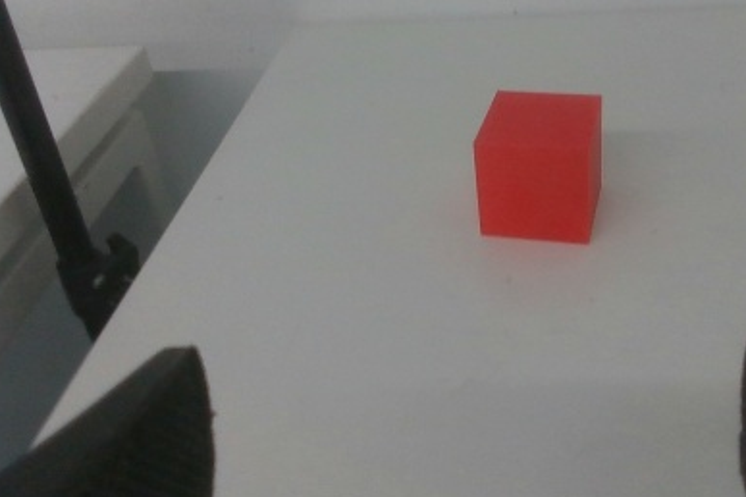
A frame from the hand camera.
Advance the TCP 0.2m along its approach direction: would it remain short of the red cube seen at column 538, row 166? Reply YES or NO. YES
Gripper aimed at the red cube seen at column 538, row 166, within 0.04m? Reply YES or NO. NO
